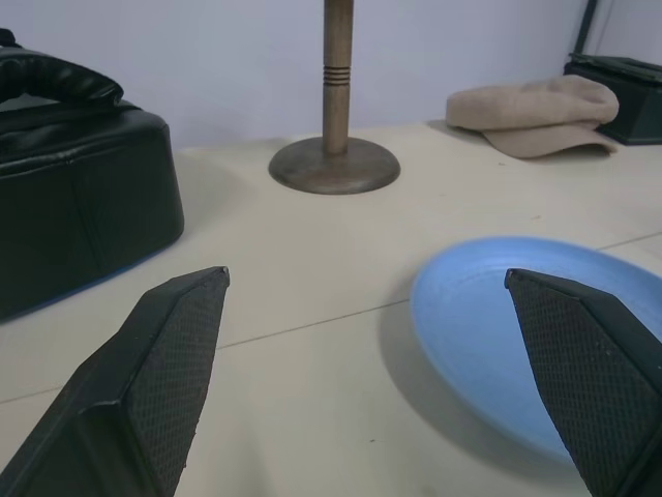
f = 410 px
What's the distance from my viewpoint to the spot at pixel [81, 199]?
27.3 centimeters
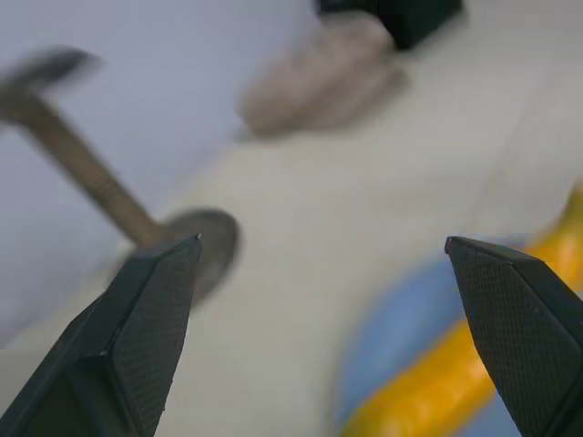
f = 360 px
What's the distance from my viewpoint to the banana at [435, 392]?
16.5 centimeters
